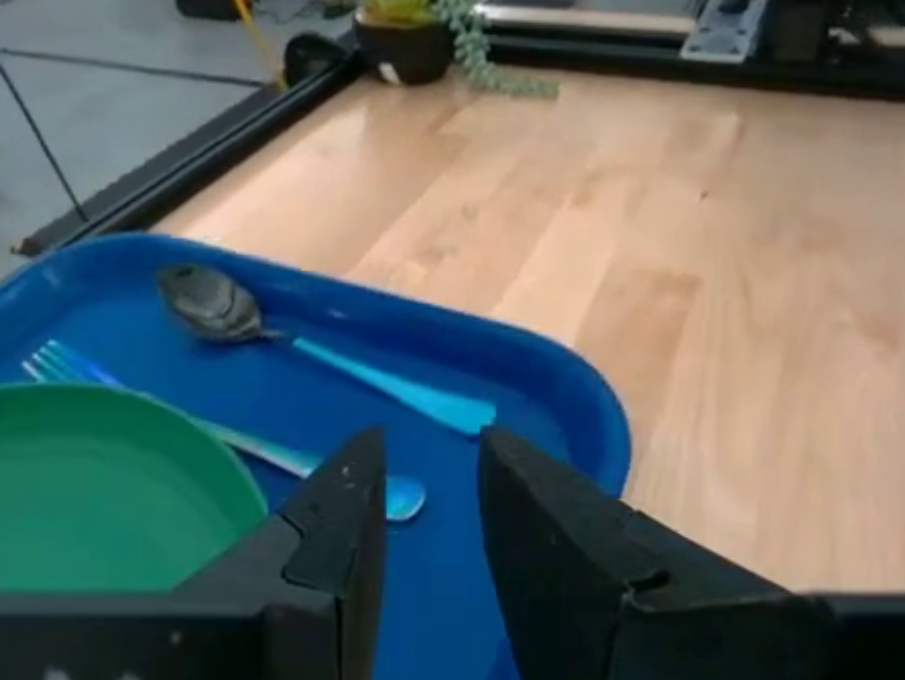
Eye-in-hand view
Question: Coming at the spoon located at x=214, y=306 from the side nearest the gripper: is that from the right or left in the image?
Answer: Right.

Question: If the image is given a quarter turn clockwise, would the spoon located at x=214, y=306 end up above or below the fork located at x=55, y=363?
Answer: Below.

